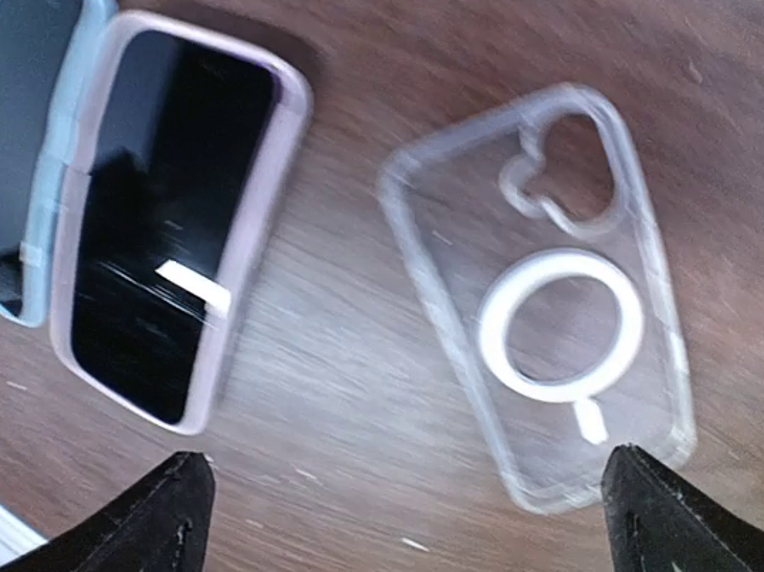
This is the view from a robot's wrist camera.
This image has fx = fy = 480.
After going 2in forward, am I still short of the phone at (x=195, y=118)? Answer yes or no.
yes
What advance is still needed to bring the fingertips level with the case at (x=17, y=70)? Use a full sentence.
The approach-axis offset between the TCP and the case at (x=17, y=70) is 9.6cm.
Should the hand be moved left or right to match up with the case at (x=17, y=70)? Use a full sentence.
The side of the gripper that the case at (x=17, y=70) is on is the left.
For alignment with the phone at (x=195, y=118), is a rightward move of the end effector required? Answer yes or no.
no
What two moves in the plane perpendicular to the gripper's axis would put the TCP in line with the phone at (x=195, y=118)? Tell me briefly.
You'd move 6.8cm to the left and 6.2cm up.
